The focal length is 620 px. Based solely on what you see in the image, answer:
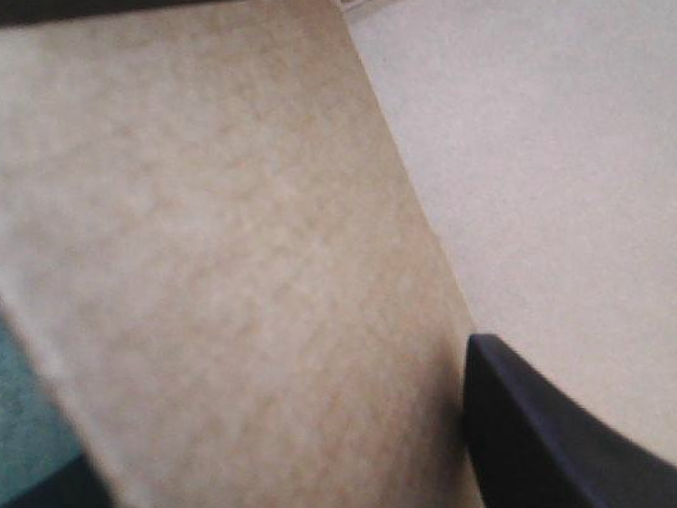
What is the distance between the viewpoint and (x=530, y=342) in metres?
0.188

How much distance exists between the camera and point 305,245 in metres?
0.092

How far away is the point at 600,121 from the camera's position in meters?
0.180

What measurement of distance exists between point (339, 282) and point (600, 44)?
0.126 m

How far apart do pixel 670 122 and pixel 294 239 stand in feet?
0.473

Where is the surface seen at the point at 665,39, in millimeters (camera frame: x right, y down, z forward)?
(95, -63, 178)

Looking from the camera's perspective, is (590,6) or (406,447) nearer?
(406,447)

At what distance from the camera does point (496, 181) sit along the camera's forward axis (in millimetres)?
179

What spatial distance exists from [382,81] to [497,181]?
44mm

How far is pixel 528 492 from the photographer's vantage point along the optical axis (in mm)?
87

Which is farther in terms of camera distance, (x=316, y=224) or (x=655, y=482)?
(x=316, y=224)

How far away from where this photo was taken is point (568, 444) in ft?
0.263

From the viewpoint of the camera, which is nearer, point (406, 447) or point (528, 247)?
point (406, 447)

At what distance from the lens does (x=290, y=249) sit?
0.088 metres

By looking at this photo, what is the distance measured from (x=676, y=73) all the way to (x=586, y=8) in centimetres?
3.4

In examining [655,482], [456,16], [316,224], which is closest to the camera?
[655,482]

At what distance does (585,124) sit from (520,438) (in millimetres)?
120

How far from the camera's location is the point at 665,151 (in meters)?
0.184

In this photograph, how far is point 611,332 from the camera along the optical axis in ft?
0.626

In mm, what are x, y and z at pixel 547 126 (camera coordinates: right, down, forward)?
(61, -37, 179)

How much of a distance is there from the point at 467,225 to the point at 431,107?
0.117 ft

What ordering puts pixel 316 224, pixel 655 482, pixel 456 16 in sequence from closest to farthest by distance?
pixel 655 482
pixel 316 224
pixel 456 16

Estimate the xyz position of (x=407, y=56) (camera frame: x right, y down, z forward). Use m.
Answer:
(0.019, -0.055, 0.170)
